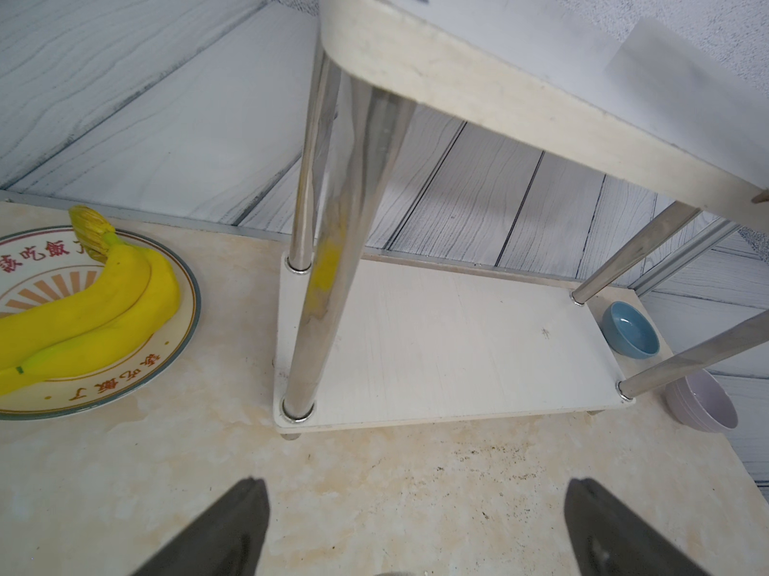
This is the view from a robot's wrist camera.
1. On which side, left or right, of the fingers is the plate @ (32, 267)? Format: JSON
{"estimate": "left"}
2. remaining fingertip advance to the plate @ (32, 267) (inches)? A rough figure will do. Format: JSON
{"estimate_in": 9}
